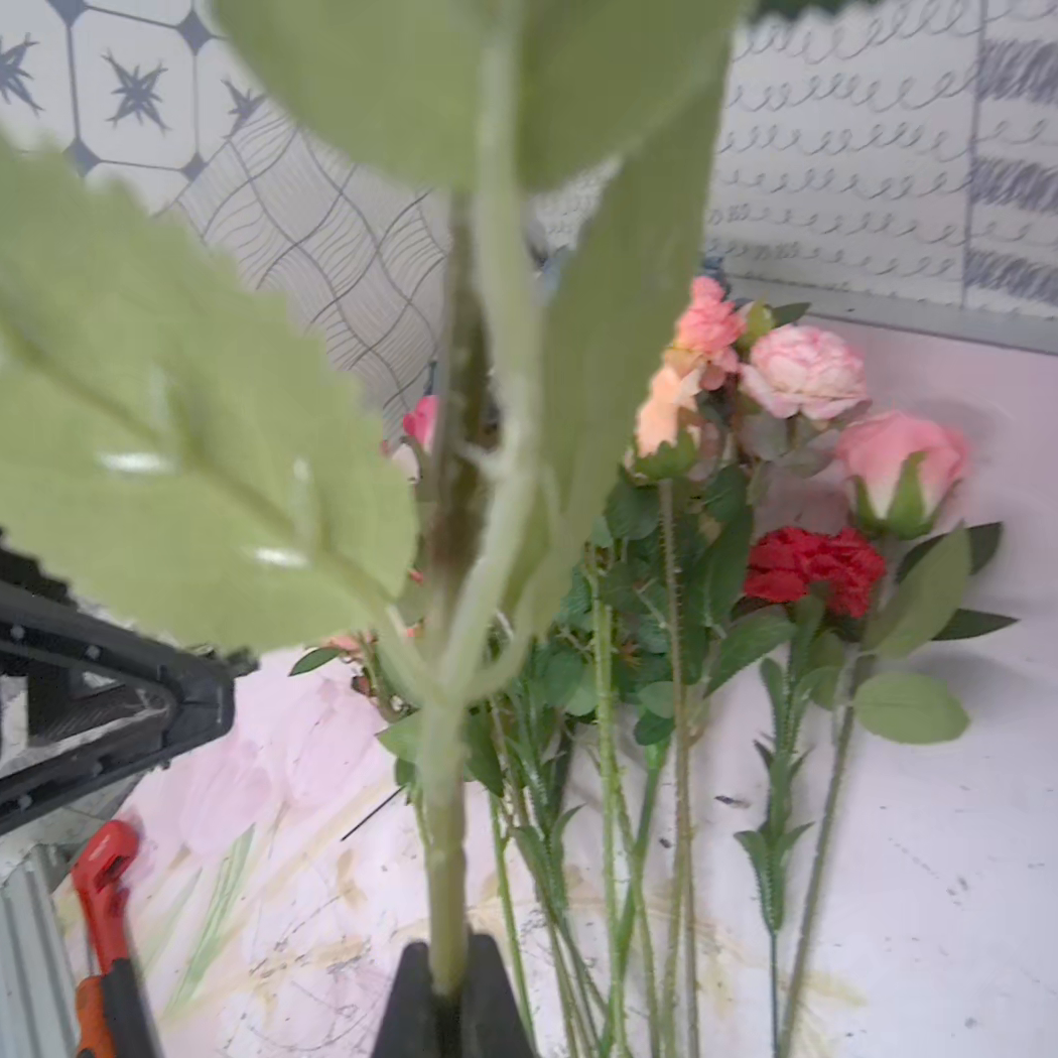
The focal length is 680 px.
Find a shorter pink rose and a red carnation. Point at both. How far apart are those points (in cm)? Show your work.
Shorter pink rose: pixel (806, 367), depth ≈ 34.7 cm
Red carnation: pixel (793, 560), depth ≈ 33.2 cm
Offset in the image plane ≈ 9.5 cm
Depth offset = 34.7 - 33.2 = 1.5 cm
Total distance = √(offset in the image plane² + depth offset²) = √(9.5² + 1.5²) = 9.6 cm
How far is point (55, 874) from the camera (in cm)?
62.4
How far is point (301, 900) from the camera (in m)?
0.46
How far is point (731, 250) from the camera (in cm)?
52.9
